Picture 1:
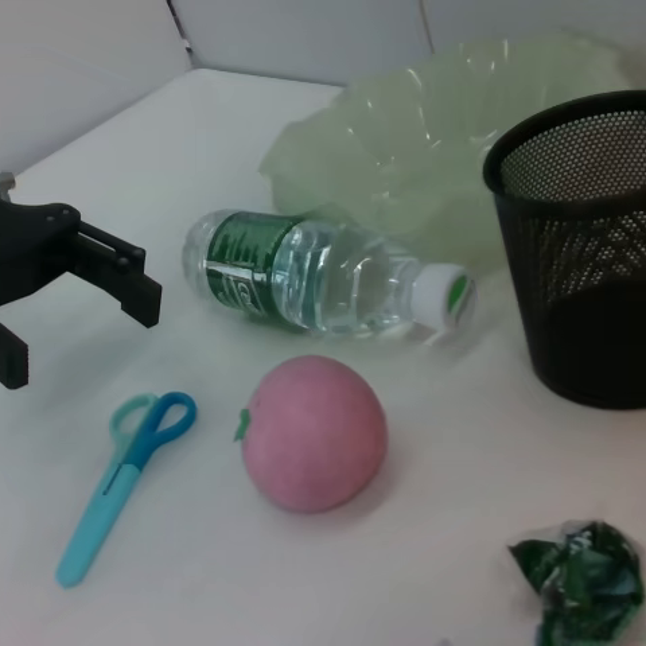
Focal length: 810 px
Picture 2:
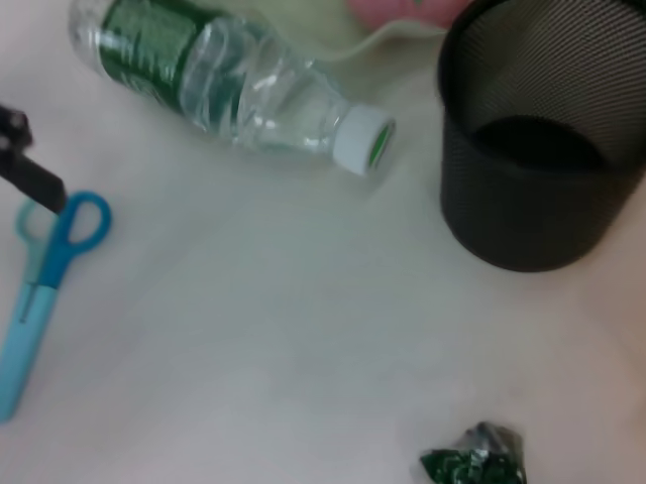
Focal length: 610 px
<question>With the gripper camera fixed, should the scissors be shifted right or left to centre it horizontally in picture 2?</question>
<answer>Right.</answer>
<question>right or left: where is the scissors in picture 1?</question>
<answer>Left.</answer>
